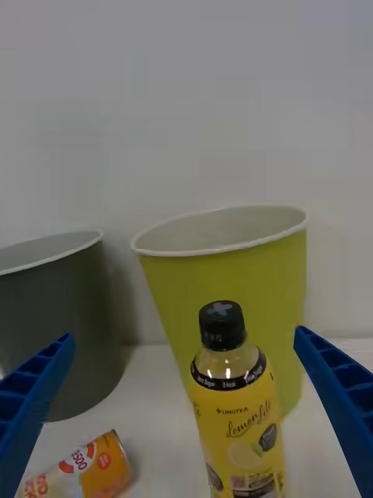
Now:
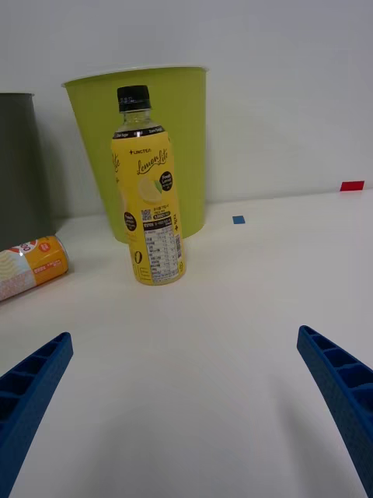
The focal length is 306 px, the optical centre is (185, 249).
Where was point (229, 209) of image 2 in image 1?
hidden
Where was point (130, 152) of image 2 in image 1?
[218, 410]
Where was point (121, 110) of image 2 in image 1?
[205, 345]
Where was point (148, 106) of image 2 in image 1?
[243, 337]
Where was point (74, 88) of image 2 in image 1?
[145, 259]
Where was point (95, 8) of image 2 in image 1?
[171, 141]
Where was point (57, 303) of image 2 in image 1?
out of view
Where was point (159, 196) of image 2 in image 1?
[258, 461]
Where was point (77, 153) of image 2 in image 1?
hidden
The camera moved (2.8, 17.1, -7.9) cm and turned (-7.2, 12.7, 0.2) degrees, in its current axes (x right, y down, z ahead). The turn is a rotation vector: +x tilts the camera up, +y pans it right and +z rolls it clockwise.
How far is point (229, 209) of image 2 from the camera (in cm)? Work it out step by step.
Match in image 1: hidden, so can't triangulate
Estimated depth ≈ 57.3 cm
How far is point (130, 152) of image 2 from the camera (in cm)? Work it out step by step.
Match in image 1: (218, 410)
Lens distortion: small
With the camera's turn undone = (218, 410) rotated by (7.2, -12.7, -0.2) degrees = (150, 364)
Parallax in y = 364 - 152 = 212 px
Pixels from centre = 364 - 249 = 115 px
Depth = (focal length * move down - pixels from centre * move ahead) / parallax = (306 * 17.1 - 115 * (-7.9)) / 212 = (5232.6 - (-908.5)) / 212 = 6141.1 / 212 = 29.0 cm
